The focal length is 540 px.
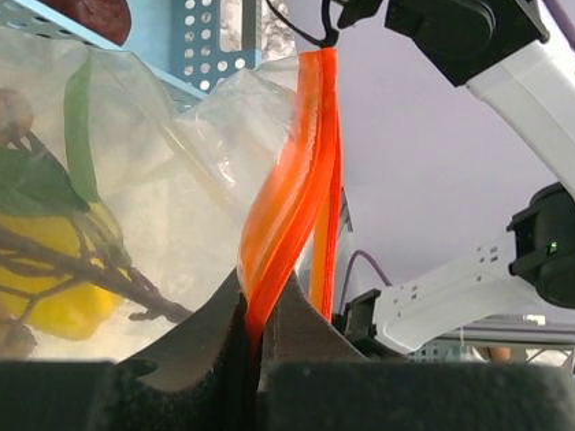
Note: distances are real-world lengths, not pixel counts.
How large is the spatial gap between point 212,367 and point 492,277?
1.507 feet

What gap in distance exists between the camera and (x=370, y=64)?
0.776m

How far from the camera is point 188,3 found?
453 mm

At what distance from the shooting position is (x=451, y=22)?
28.3cm

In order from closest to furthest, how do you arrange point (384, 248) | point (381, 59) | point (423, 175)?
point (381, 59)
point (423, 175)
point (384, 248)

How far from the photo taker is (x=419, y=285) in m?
0.576

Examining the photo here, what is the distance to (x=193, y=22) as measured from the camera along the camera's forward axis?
450 mm

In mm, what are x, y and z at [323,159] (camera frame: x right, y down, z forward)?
(6, -9, 83)

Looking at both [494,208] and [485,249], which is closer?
[485,249]

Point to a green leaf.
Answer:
[18,184]

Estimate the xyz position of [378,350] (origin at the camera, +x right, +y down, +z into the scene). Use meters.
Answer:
(0.104, 0.154, 0.615)

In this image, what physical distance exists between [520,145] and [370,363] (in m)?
0.833

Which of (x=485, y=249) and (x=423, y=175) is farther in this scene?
(x=423, y=175)

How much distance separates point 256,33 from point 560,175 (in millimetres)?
257

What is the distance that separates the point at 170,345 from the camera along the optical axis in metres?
0.085

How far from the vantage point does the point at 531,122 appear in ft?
1.124

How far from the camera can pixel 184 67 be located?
1.477 ft

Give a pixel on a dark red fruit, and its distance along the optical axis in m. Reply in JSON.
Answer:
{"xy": [85, 2], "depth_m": 0.309}

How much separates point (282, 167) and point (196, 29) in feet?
1.311
